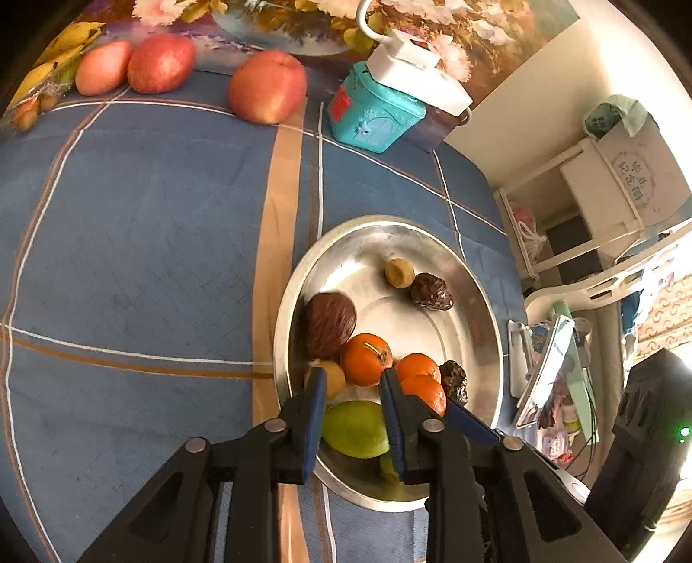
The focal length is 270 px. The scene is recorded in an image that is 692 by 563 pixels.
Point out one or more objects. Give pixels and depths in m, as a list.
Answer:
- steel bowl (463, 270): 0.249 m
- green fruit (354, 428): 0.148 m

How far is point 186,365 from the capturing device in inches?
5.15

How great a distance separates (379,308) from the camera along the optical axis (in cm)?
21.7

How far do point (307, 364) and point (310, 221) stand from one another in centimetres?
10.5

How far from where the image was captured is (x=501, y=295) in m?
0.343

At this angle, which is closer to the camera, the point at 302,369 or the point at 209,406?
the point at 209,406

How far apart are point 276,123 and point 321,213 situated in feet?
0.366

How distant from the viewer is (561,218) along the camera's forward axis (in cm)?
59.5

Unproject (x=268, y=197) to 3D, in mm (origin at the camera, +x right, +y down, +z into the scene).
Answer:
(-61, -80, 181)

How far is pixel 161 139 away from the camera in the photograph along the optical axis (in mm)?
143

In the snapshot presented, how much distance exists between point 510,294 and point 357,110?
1.107 feet

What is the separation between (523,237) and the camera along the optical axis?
457 millimetres

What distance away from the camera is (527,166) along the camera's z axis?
435 millimetres

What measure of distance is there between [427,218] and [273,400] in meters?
0.250

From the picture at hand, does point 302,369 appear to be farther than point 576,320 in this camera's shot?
No

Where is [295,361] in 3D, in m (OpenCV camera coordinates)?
(-0.033, 0.034, 0.154)

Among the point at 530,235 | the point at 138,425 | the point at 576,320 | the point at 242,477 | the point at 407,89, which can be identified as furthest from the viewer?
the point at 576,320

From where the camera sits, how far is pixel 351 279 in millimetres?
207
